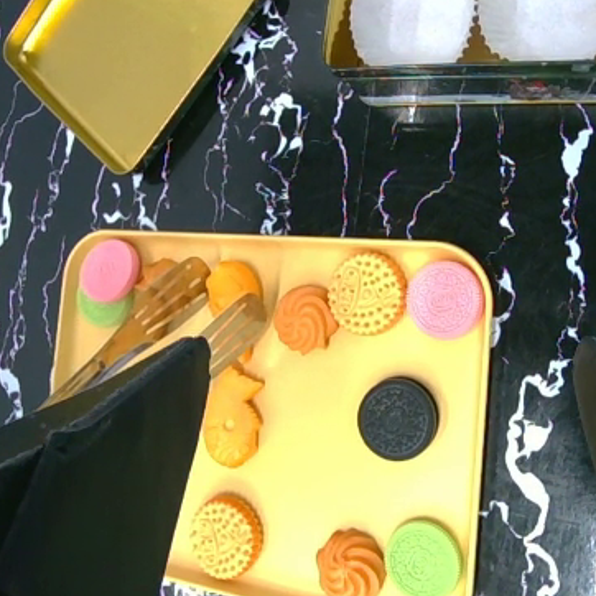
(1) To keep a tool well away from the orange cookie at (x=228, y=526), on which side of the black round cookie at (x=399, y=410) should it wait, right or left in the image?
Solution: Right.
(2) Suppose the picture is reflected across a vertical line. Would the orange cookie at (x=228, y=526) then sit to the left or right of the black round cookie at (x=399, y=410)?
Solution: Right.
